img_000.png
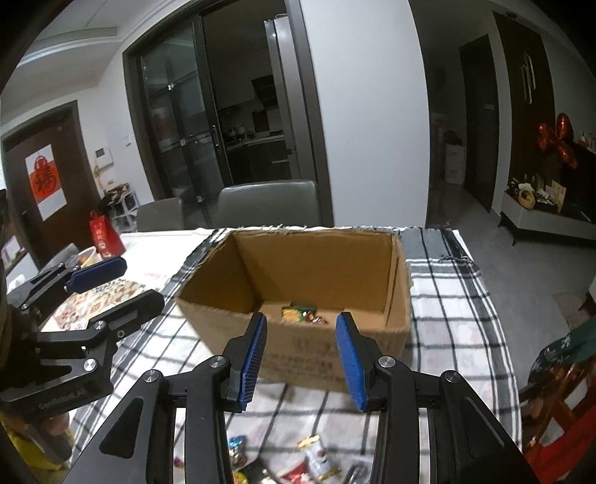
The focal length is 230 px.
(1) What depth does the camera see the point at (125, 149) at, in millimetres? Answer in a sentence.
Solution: The point at (125, 149) has a depth from the camera of 1488 millimeters.
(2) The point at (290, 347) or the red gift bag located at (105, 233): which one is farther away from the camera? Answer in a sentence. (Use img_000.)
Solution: When the point at (290, 347) and the red gift bag located at (105, 233) are compared by camera distance, the farther is the red gift bag located at (105, 233).
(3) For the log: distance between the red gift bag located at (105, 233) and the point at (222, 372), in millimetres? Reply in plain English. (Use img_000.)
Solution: Straight-line distance, the red gift bag located at (105, 233) to the point at (222, 372): 952 millimeters.
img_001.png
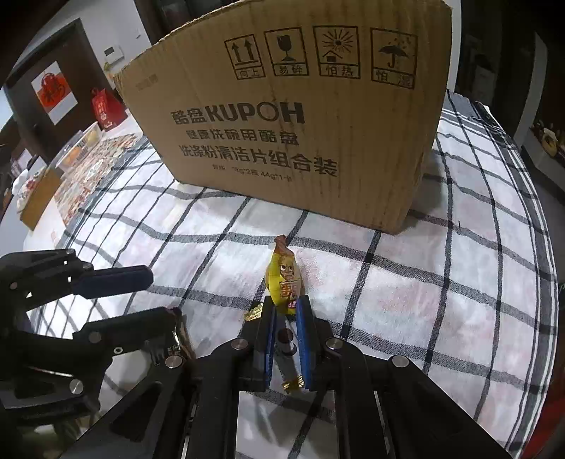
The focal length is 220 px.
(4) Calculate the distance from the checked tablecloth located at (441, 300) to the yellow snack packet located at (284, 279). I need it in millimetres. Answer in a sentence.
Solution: The actual distance between the checked tablecloth located at (441, 300) and the yellow snack packet located at (284, 279) is close to 108 millimeters.
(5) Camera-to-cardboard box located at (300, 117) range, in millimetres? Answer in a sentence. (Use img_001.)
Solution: The estimated depth of the cardboard box located at (300, 117) from the camera is 94 millimeters.
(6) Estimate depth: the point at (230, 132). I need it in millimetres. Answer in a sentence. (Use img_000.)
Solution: The camera is separated from the point at (230, 132) by 3419 millimeters.
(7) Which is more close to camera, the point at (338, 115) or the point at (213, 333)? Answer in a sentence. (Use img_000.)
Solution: Of the point at (338, 115) and the point at (213, 333), the one in front from the camera's view is the point at (213, 333).
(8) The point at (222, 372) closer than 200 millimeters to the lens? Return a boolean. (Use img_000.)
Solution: true
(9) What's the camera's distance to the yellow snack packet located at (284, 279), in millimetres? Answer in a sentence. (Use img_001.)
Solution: The range from the camera to the yellow snack packet located at (284, 279) is 122 millimeters.
